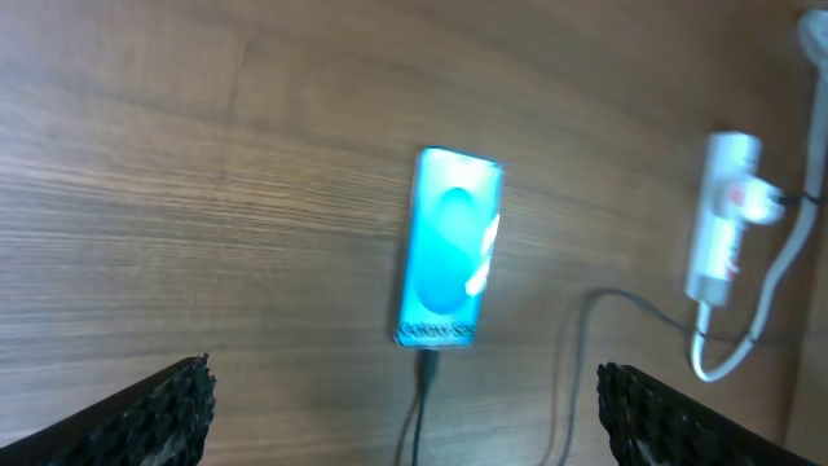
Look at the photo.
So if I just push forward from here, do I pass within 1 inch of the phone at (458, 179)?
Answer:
No.
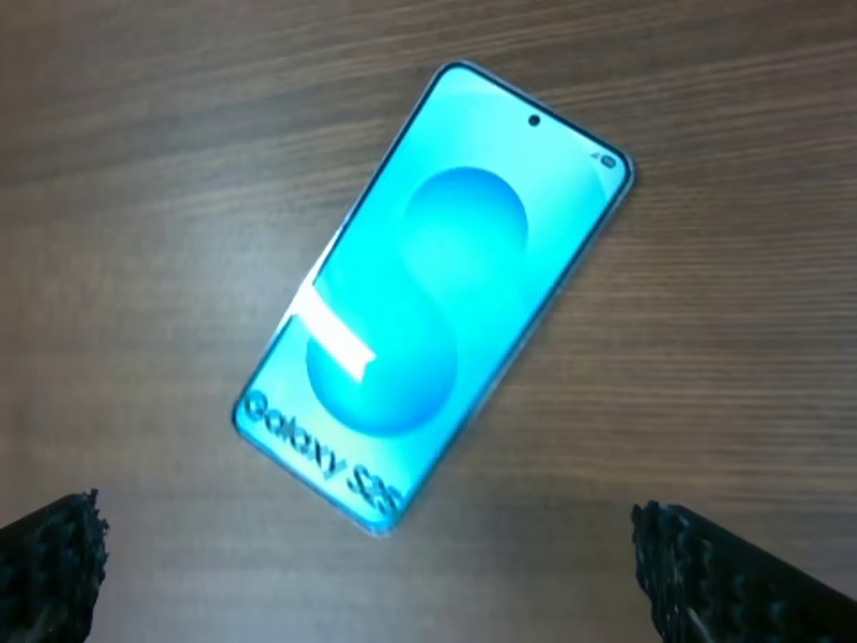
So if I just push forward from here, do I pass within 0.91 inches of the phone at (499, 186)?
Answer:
No.
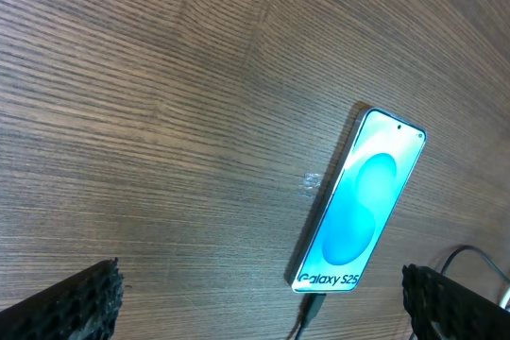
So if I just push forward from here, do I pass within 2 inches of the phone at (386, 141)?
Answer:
No.
